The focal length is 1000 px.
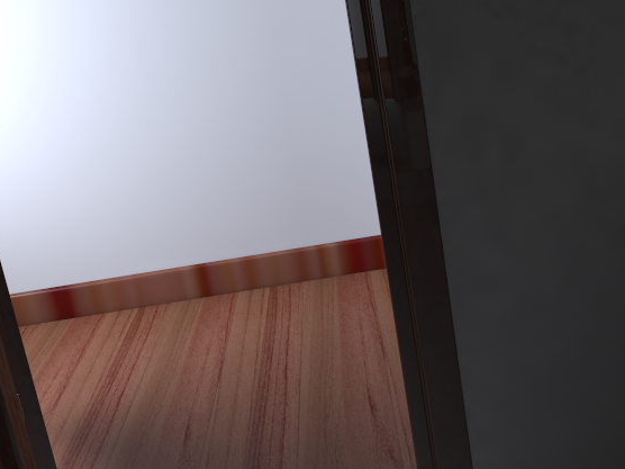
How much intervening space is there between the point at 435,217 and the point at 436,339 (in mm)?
205

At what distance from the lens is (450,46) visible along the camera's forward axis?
1.49m

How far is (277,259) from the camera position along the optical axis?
10.5ft

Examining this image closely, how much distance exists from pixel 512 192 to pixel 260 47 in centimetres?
165

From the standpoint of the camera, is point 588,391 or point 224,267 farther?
point 224,267

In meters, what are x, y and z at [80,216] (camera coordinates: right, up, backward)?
(-0.74, 0.06, -3.20)

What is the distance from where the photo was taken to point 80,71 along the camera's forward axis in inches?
121

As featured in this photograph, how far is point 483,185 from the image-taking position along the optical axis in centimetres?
155

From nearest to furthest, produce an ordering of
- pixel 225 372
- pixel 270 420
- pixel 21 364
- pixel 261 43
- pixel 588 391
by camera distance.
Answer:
pixel 588 391
pixel 21 364
pixel 270 420
pixel 225 372
pixel 261 43

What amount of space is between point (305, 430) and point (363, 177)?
1.14 m

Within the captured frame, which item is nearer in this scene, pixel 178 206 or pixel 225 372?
pixel 225 372

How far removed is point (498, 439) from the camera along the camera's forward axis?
1.67 m

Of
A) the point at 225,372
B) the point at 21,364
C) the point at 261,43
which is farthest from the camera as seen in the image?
the point at 261,43

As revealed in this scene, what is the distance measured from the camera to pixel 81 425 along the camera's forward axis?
2458 millimetres

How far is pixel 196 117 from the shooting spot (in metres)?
3.11

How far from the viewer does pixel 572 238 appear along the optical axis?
1.57m

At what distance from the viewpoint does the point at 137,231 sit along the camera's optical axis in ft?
10.6

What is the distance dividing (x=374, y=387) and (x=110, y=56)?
137 centimetres

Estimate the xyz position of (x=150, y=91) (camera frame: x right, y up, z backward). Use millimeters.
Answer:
(-499, 439, -3093)

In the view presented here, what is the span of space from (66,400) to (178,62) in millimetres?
1084

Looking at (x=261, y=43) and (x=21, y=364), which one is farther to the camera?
(x=261, y=43)

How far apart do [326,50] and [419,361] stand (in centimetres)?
161

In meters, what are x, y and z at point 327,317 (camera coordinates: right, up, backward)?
(0.04, -0.24, -2.88)
